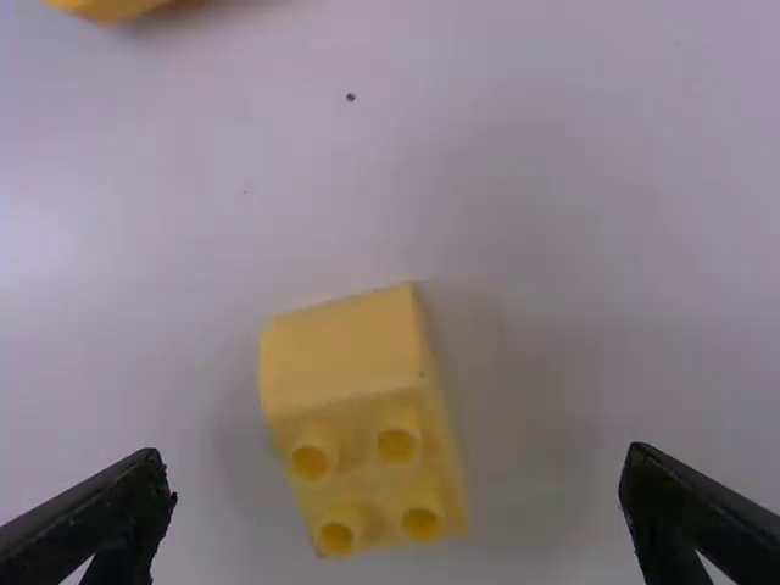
wrist cam says up or down from the gripper axis for the yellow four-stud block at <347, 352>? It's up.
Give me the side offset to the yellow four-stud block at <347, 352>, measured from the fingertips. Approximately 9 millimeters to the left.
